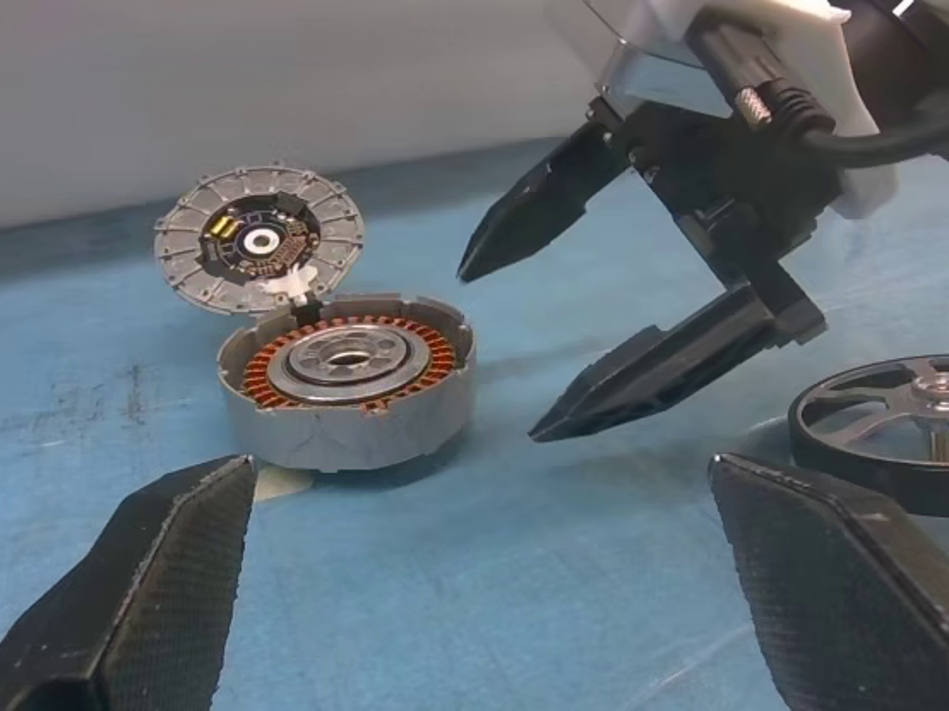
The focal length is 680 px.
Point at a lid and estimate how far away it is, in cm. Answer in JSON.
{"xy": [262, 238], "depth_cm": 30.9}
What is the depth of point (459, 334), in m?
0.256
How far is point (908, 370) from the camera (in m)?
0.228
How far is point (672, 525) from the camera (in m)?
0.205
